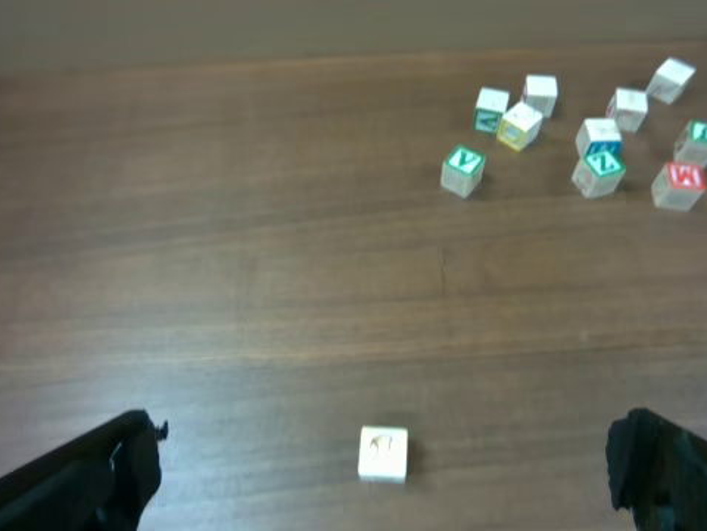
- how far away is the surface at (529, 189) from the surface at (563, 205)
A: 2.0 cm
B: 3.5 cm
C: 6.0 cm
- B: 3.5 cm
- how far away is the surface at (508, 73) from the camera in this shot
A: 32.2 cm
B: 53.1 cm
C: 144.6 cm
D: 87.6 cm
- B: 53.1 cm
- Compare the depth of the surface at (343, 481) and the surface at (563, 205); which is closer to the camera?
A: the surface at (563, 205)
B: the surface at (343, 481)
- B: the surface at (343, 481)
